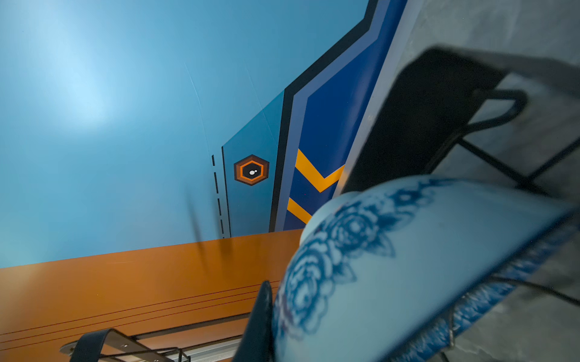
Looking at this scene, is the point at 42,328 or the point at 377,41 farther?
the point at 42,328

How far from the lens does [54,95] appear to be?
0.536 ft

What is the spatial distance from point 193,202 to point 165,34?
0.18m

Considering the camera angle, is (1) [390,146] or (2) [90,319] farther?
(2) [90,319]

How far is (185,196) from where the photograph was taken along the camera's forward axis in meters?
0.26

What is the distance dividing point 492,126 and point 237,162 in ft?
0.70

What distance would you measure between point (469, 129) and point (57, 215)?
1.289 ft

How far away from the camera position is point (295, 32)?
0.17 m

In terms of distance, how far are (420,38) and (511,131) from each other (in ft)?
0.28

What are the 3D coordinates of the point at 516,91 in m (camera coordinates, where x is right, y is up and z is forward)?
(0.107, 0.036, 0.093)

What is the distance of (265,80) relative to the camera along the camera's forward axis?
19.2 cm

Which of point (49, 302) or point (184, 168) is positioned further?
point (49, 302)

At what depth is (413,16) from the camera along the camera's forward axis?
149 mm

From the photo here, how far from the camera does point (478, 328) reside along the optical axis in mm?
111

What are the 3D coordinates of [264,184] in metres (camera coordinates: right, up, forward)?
(-0.025, -0.011, 0.278)

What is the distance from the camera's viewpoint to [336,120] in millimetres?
236

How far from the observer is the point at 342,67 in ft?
0.65
